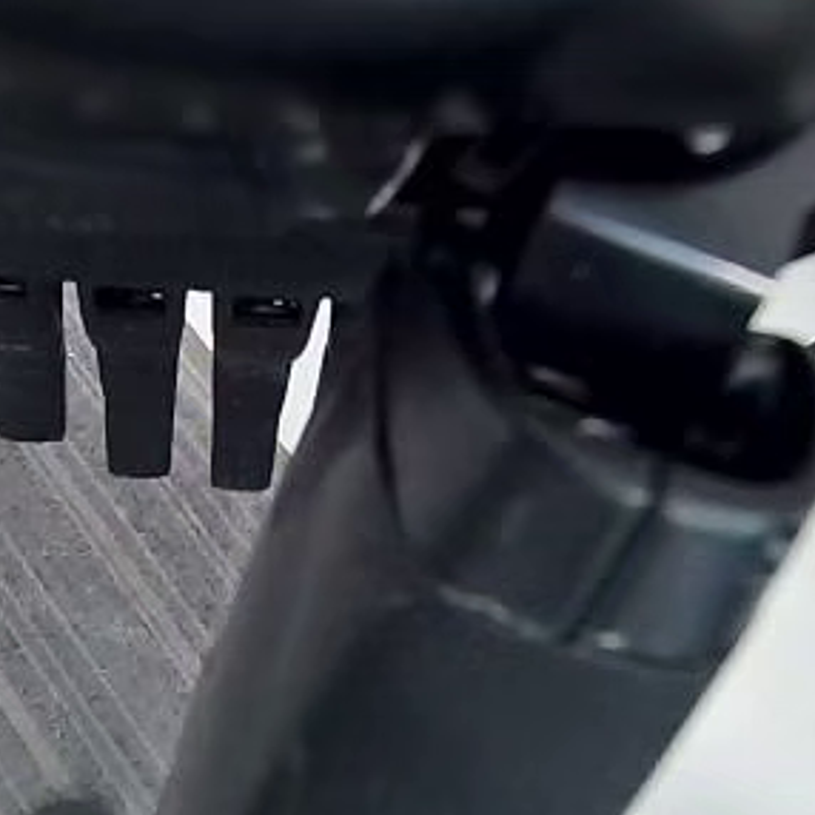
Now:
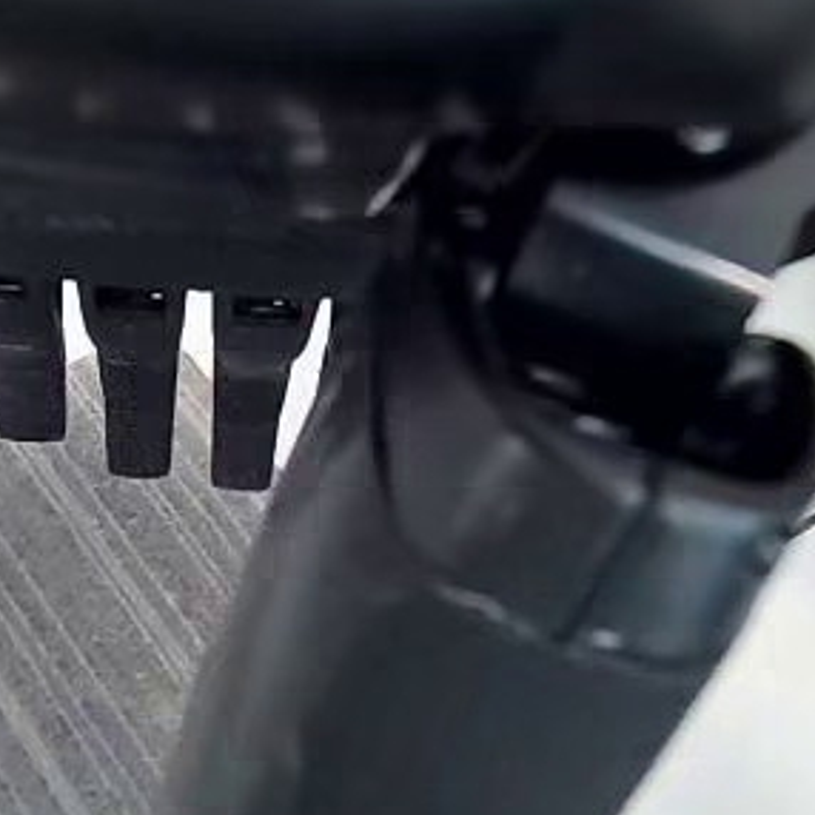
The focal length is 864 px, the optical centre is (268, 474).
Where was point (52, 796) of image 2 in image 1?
[0, 708]
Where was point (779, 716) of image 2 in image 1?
hidden
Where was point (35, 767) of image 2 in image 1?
out of view
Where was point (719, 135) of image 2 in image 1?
on the gripper
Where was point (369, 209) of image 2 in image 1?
on the gripper
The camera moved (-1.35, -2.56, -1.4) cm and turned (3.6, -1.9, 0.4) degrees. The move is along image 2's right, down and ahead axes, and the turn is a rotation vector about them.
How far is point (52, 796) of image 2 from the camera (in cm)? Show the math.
Match in image 1: (0, 708)
Lens distortion: small
Corrected for the turn = (0, 708) rotated by (-3.6, 1.9, -0.4) degrees = (28, 767)
Parallax in y = 767 − 796 = -29 px
Pixels from centre = 767 − 474 = 293 px
Depth = (focal length × move down − pixels from centre × move ahead) / parallax = (864 × (-2.56) − 293 × (-1.4)) / (-29) = (-2211.84 − (-410.2)) / (-29) = -1801.64 / (-29) = 62.1 cm
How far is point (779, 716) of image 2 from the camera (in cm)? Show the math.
Match in image 1: hidden, so can't triangulate
Estimated depth ≈ 37.3 cm
